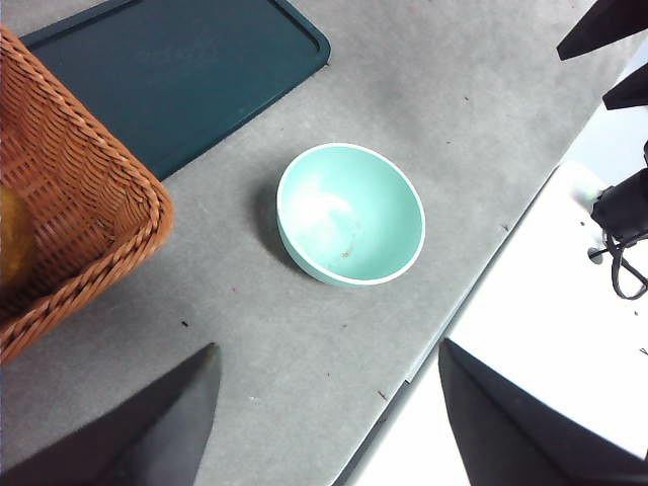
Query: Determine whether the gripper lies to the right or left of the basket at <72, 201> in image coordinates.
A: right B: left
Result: A
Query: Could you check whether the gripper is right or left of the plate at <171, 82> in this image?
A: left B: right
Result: B
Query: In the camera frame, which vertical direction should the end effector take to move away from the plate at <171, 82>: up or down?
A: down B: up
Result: A
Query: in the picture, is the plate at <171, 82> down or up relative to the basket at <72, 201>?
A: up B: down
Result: A
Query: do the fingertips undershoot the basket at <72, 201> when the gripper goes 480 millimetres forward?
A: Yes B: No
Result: B
